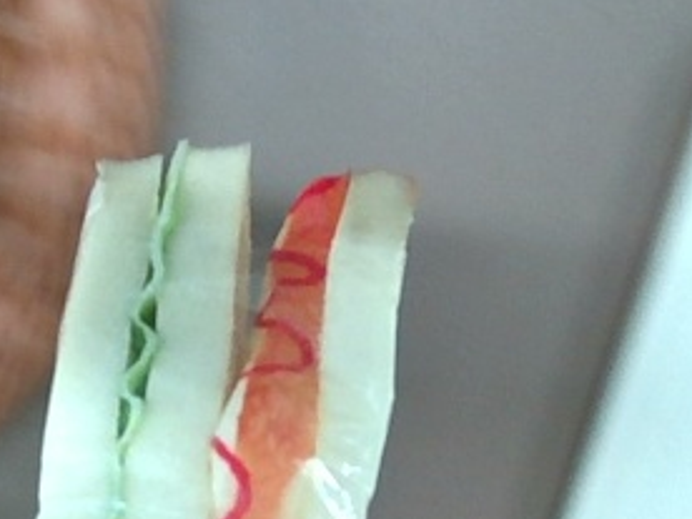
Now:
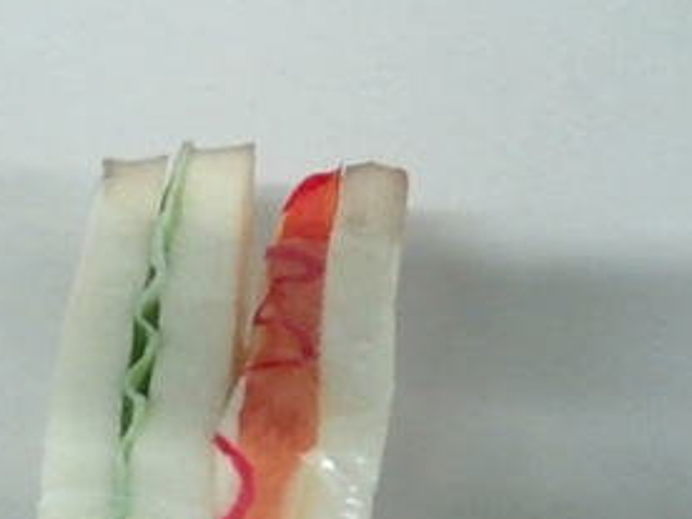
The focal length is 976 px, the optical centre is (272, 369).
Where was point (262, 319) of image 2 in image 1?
moved
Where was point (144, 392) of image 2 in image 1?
moved
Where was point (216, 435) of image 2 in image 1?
moved
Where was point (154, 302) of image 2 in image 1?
moved
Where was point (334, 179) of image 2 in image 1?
moved
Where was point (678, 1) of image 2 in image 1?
out of view
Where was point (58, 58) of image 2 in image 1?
out of view
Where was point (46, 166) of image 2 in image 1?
out of view
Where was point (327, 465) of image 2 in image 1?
moved
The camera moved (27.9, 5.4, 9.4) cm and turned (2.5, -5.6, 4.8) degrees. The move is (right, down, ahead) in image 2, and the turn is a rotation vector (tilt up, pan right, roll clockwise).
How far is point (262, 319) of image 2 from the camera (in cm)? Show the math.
In image 1: it moved, so can't triangulate
Estimated depth ~ 13.2 cm
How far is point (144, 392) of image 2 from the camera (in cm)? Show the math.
In image 1: it moved, so can't triangulate
Estimated depth ~ 13.0 cm
